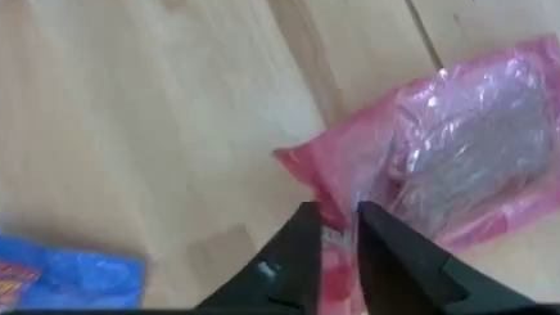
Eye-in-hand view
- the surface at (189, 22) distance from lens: 6.2 inches
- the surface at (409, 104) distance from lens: 4.9 inches
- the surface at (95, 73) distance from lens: 6.6 inches
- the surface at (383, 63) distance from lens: 5.6 inches
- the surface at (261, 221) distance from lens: 6.2 inches
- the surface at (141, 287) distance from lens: 6.6 inches
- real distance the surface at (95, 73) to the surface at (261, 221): 3.4 inches
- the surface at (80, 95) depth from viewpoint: 6.7 inches
